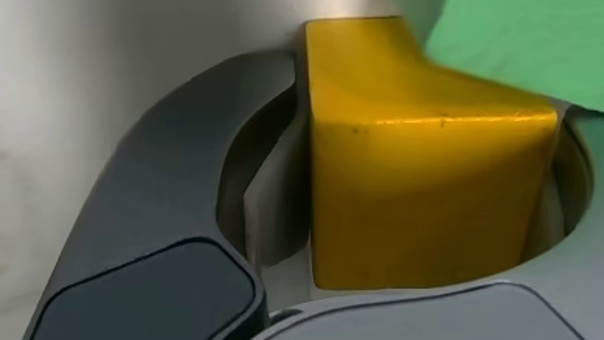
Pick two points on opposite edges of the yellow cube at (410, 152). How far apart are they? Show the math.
True size ≈ 3.6 cm
Endpoints: (312, 155), (551, 148)
Size in the image = √((551 − 312)² + (155 − 148)²) = 239 px
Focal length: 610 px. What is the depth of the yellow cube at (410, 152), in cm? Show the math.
Distance = focal length × true size / size in the image = 610 × 3.6 / 239 = 9.2 cm
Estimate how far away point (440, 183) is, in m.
0.096
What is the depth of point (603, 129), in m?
0.089
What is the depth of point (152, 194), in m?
0.084
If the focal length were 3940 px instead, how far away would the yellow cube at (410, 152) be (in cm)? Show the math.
Distance = focal length × true size / size in the image = 3940 × 3.6 / 239 = 59.3 cm
